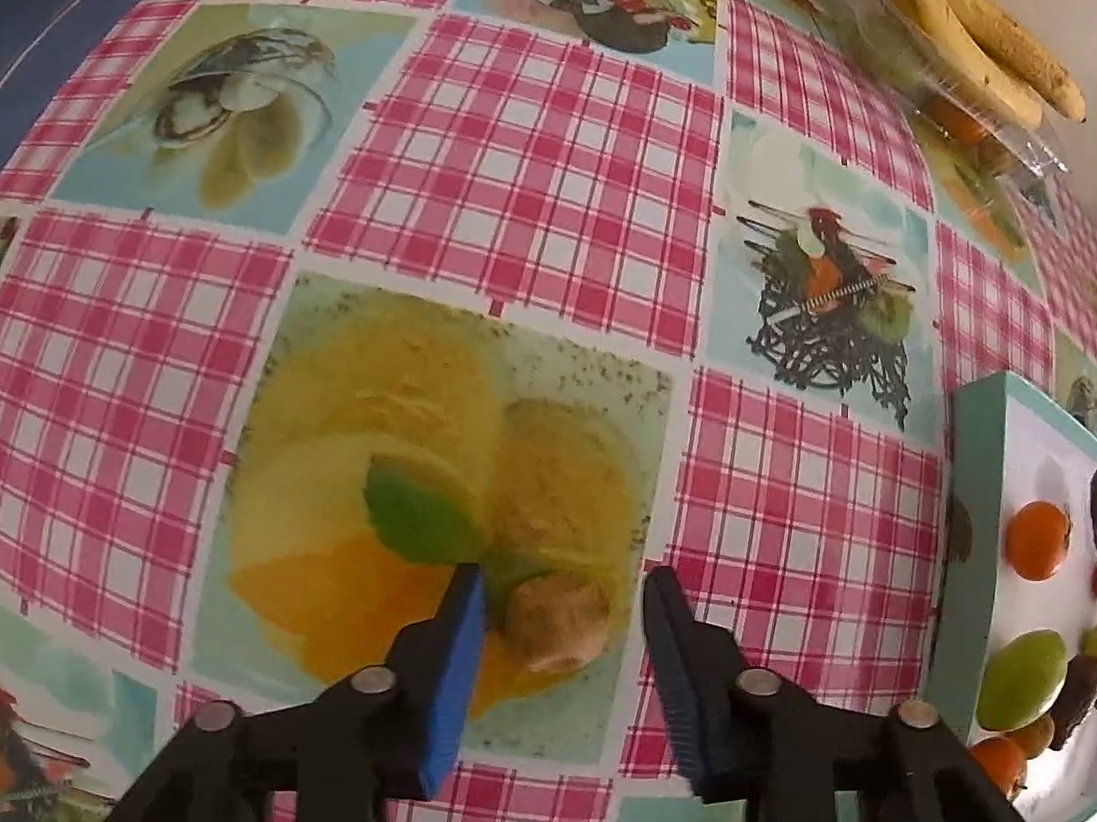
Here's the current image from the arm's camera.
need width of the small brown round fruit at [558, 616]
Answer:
2.4 cm or so.
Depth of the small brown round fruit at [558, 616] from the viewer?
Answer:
Maybe 11.5 cm.
